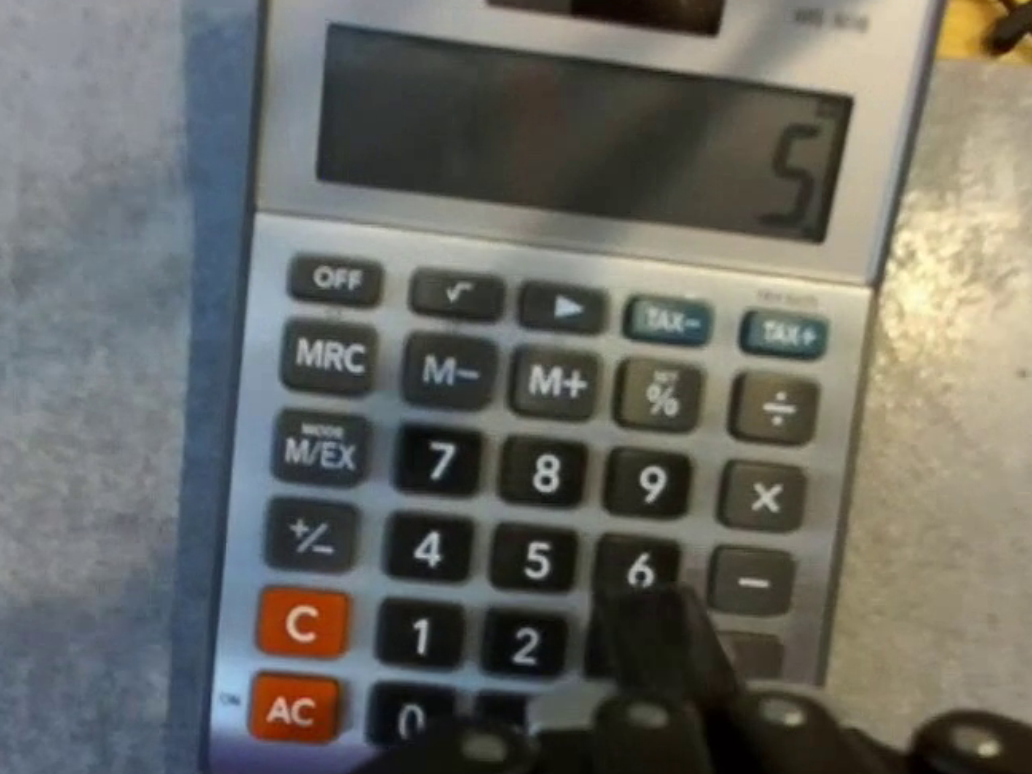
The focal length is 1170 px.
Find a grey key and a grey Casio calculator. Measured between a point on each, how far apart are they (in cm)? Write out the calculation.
Grey key: at (558, 373), depth ≈ 18.6 cm
Grey Casio calculator: at (578, 142), depth ≈ 18.1 cm
Offset across the image ≈ 3.5 cm
Depth offset = 18.6 − 18.1 = 0.5 cm
Straight-line distance = √(offset across the image² + depth offset²) = √(3.5² + 0.5²) = 3.5 cm
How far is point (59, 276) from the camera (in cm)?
19.5
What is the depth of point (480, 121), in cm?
18.0
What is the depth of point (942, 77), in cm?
20.5
